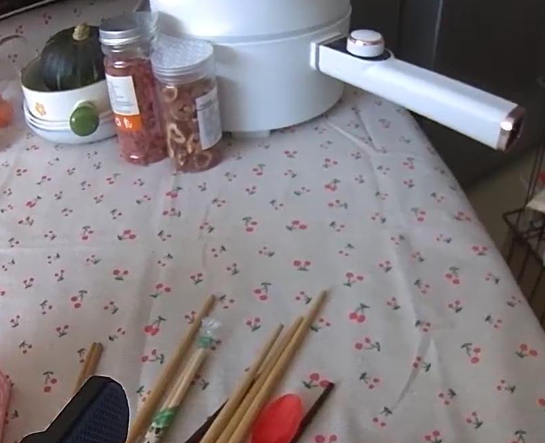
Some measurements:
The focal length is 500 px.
what is distance of the chopsticks at (219, 439) to the camera
(in inches)
About 11.4 inches.
what is distance of the squash at (72, 60) to the camera
(in inches)
About 20.3 inches.
what is distance of the point at (354, 227) to the camera
(in inches)
About 17.1 inches.
what is distance of the long handle at (431, 92) to the camera
(in inches)
About 16.2 inches.
what is distance of the point at (90, 219) to the camera
(in inches)
About 18.1 inches.
what is distance of the point at (148, 165) to the camera
(in inches)
About 20.4 inches.
